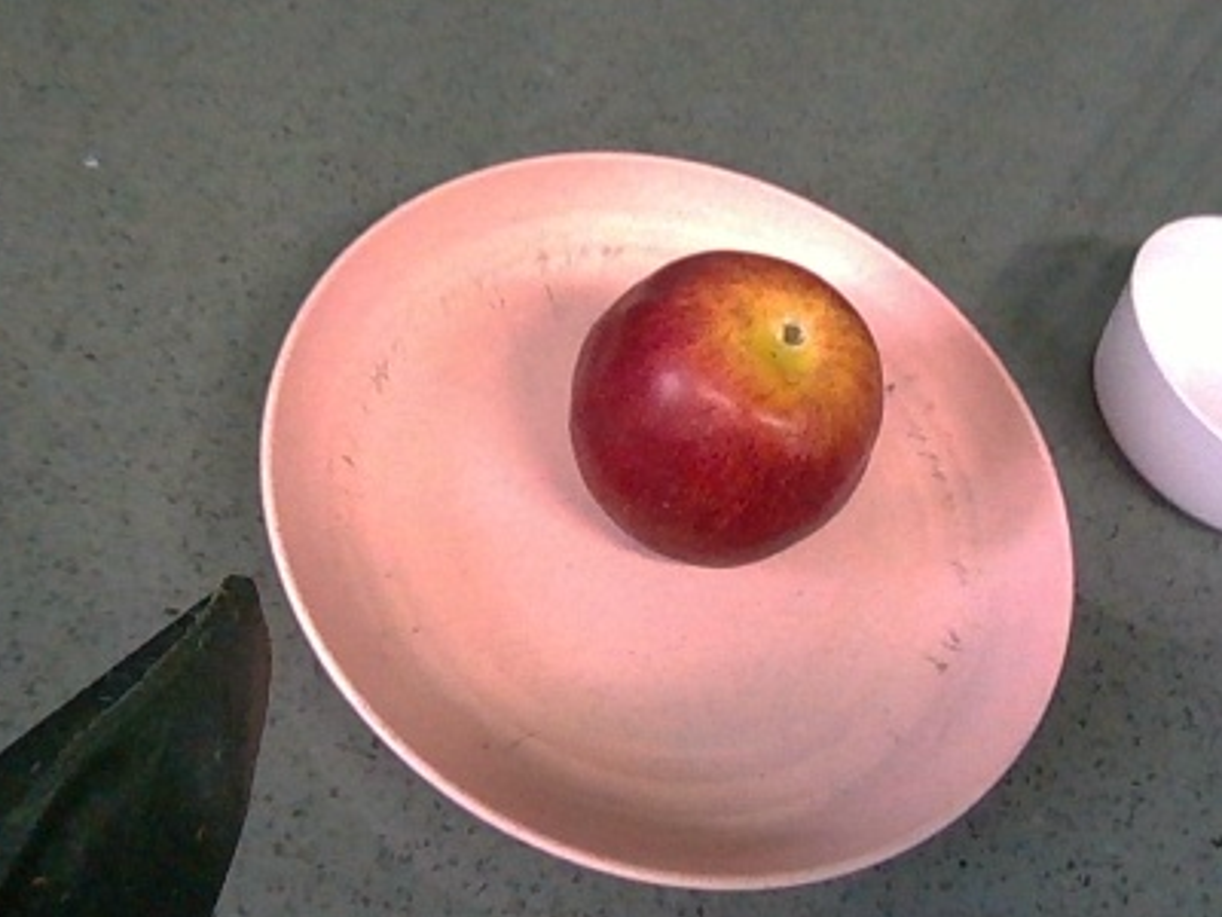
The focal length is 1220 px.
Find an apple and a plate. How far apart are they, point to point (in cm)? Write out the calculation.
Apple: pixel (731, 380), depth ≈ 29.2 cm
Plate: pixel (777, 722), depth ≈ 31.3 cm
Gap in the image plane ≈ 8.9 cm
Depth gap = 31.3 - 29.2 = 2.1 cm
Total distance = √(gap in the image plane² + depth gap²) = √(8.9² + 2.1²) = 9.1 cm
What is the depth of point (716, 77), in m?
0.483
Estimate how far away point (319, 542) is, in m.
0.299
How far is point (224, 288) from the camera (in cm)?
35.5
